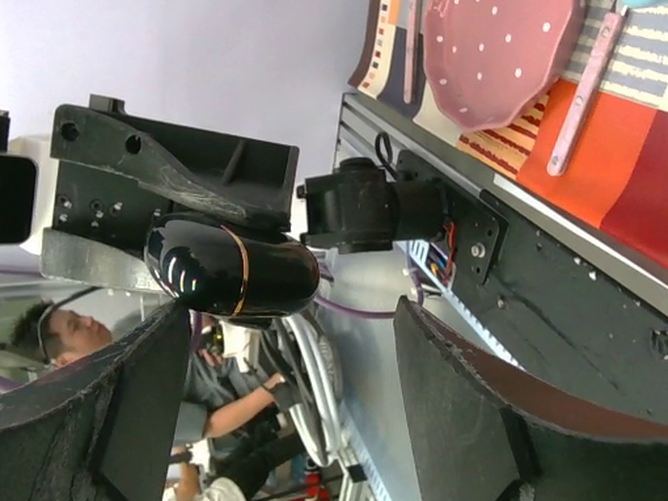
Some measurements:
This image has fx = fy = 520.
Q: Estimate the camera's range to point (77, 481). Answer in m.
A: It's roughly 0.070 m from the lens.
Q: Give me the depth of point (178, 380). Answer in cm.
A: 12.9 cm, roughly.
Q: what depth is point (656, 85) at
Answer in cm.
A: Roughly 32.2 cm from the viewpoint.
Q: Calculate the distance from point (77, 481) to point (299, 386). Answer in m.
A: Close to 0.846 m.
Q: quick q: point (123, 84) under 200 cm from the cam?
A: yes
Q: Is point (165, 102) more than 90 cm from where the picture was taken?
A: no
